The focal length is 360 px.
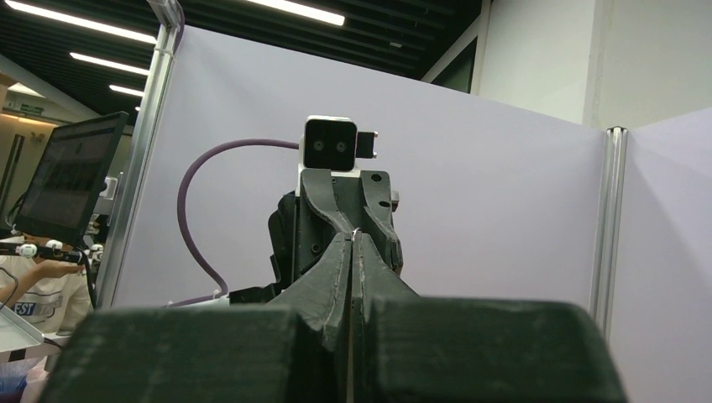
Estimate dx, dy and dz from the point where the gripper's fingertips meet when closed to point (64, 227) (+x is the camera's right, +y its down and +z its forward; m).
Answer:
(-0.420, 0.023, 0.378)

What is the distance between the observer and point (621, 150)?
2.771ft

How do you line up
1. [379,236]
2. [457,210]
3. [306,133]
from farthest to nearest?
[457,210] > [306,133] > [379,236]

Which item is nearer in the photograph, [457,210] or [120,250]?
[120,250]

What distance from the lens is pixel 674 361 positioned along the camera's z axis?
662 millimetres

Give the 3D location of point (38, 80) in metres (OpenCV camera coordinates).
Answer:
(-3.464, -1.316, 3.935)

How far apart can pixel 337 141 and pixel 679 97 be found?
1.46 meters

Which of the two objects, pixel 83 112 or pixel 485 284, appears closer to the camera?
pixel 485 284

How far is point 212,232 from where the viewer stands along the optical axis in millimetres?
687

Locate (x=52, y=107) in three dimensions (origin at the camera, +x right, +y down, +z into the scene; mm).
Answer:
(-3435, -1059, 4084)

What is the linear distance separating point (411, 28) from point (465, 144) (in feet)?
6.63

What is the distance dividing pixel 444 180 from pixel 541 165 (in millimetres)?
244

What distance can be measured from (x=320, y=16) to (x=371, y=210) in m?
2.46

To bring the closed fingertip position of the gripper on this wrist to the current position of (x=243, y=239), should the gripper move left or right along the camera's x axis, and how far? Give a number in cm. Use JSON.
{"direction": "left", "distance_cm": 20.4}

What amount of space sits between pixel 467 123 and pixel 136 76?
4.16 m

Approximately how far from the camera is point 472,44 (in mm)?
2241

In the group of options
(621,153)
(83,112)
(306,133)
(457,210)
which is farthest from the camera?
(83,112)

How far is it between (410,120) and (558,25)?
1065 mm

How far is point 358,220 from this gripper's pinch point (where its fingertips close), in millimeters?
95

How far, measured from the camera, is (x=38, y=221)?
0.60 meters

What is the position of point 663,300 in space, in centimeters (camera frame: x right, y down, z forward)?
(61.2, 20.0, 70.1)

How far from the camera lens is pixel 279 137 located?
0.72 m

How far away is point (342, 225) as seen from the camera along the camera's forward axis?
0.21 m

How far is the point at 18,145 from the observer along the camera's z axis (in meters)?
3.98

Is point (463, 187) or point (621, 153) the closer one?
point (463, 187)

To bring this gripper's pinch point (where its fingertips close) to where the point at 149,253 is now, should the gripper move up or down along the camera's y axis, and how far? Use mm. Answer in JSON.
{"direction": "down", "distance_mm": 82}

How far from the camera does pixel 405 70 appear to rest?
9.693 feet
